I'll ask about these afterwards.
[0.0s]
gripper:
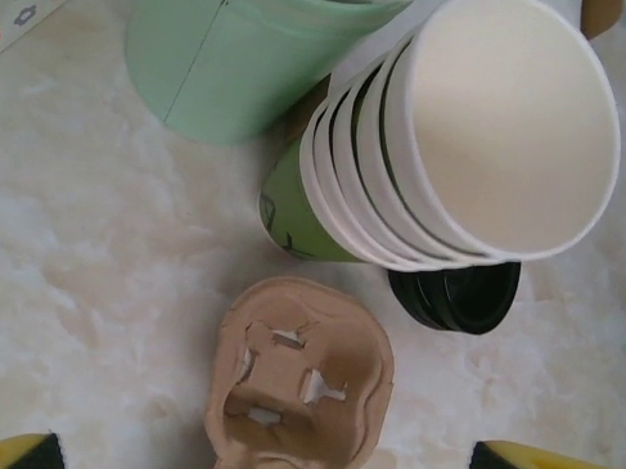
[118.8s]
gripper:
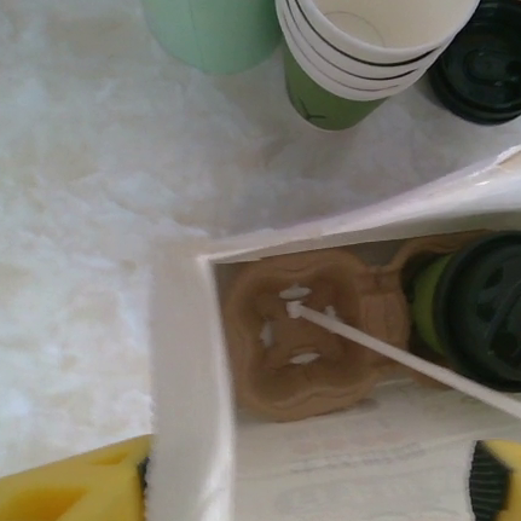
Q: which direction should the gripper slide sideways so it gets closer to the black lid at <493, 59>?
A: Right
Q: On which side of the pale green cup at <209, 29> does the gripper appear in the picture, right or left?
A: Right
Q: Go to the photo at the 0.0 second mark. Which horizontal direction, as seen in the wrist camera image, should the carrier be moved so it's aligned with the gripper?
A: Left
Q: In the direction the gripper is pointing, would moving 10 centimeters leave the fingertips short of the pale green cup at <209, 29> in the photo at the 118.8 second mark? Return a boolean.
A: True
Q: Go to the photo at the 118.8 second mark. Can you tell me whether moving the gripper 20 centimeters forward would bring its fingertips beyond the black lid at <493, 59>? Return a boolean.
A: False
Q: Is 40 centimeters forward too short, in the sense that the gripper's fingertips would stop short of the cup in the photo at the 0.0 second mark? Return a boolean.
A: False
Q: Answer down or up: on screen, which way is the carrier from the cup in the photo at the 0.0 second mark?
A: Down
